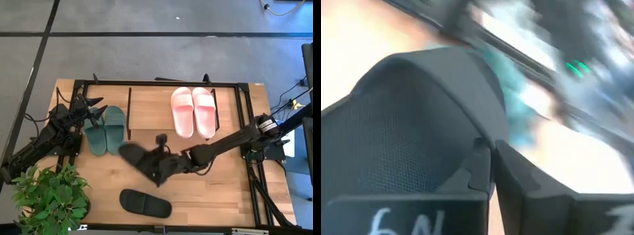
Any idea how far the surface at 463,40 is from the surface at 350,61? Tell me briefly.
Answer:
Somewhere around 24.6 centimetres.
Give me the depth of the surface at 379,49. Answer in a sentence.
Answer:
I'd say 33.2 centimetres.
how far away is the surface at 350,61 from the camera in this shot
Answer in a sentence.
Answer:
That's 29.5 centimetres.
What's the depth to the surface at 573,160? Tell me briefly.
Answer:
Somewhere near 52.3 centimetres.
